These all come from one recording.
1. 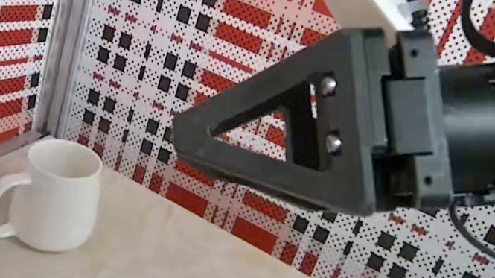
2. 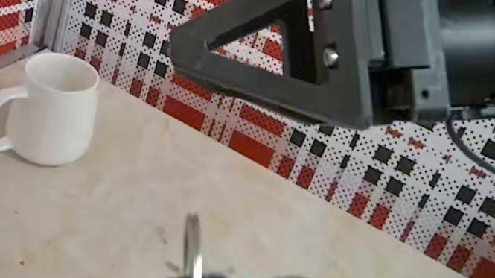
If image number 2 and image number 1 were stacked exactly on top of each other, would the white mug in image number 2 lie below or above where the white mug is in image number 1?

above

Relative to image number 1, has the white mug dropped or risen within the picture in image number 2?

risen

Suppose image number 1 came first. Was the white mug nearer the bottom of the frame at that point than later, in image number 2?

yes

